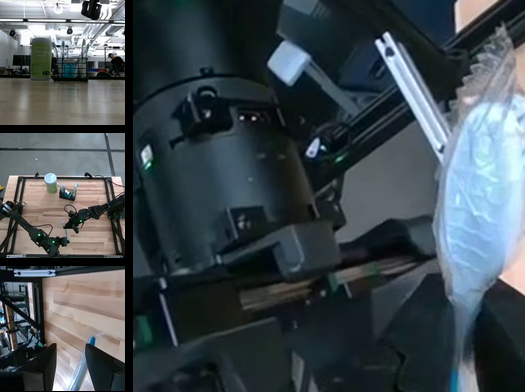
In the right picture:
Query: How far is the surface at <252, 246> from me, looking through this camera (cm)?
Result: Roughly 16.9 centimetres from the viewpoint.
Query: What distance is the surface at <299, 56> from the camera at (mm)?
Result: Somewhere near 1455 millimetres.
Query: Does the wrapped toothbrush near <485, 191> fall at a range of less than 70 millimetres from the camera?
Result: No
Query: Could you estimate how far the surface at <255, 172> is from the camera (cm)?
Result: Around 17.6 centimetres.
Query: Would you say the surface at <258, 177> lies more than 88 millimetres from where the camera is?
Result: Yes
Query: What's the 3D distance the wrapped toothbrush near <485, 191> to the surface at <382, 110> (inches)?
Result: About 23.4 inches.
